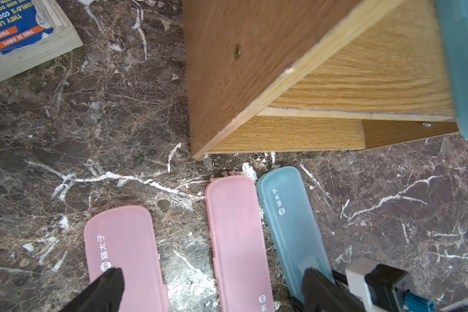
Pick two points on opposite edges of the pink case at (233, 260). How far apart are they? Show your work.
True size ≈ 7.7 cm
Edges: (213, 264), (266, 255)
Apparent size = √((266 − 213)² + (264 − 255)²) = 54 px
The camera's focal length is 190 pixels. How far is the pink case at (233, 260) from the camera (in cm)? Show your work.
Depth = focal length × true size / apparent size = 190 × 7.7 / 54 = 27.1 cm
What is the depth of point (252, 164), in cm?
30.0
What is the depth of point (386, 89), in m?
0.14
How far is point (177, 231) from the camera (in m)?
0.26
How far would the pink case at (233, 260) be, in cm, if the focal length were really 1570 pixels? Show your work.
Depth = focal length × true size / apparent size = 1570 × 7.7 / 54 = 223.9 cm
